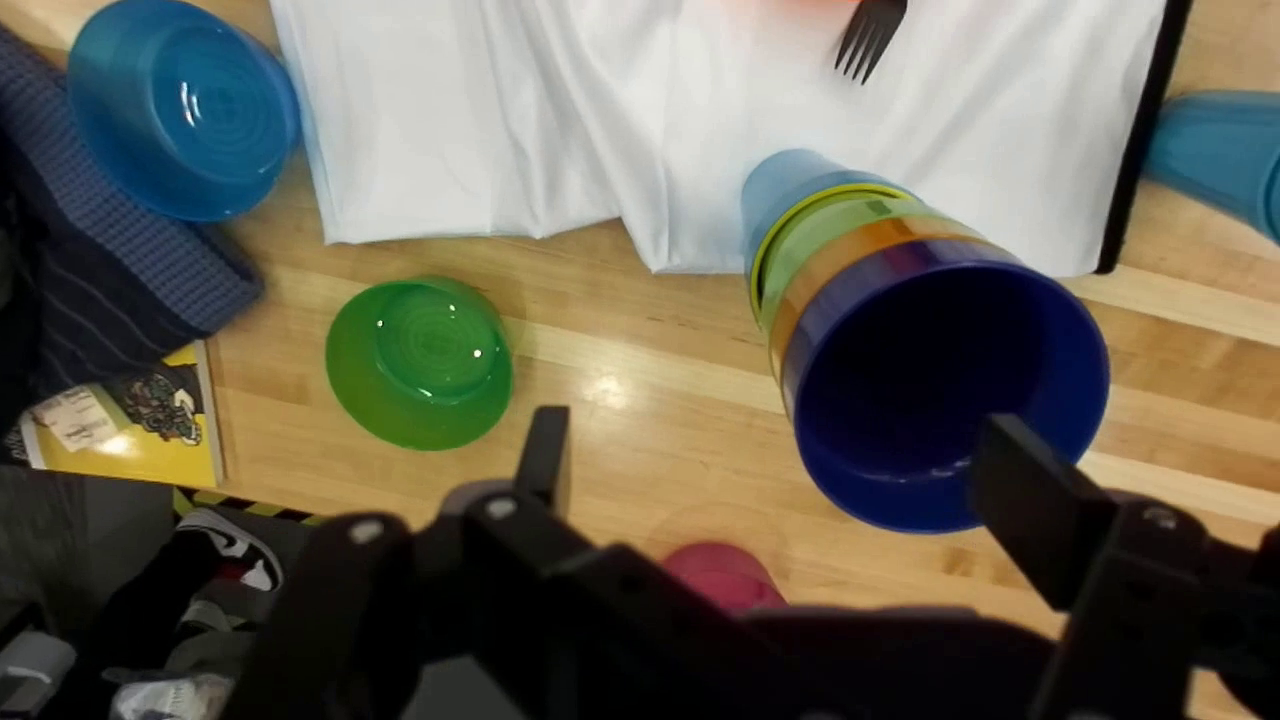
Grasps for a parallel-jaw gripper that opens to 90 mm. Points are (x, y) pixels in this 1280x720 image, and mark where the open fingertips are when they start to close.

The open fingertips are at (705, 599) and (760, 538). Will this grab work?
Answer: Yes

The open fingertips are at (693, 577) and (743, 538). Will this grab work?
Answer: Yes

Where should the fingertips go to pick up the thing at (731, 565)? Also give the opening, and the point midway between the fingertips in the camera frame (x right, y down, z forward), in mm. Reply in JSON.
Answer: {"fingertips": [[699, 586], [757, 543]], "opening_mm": 63, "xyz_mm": [68, 162, 577]}

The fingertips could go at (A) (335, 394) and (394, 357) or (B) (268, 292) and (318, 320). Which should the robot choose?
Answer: A

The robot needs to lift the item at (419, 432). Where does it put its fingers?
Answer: [[336, 294], [384, 323]]

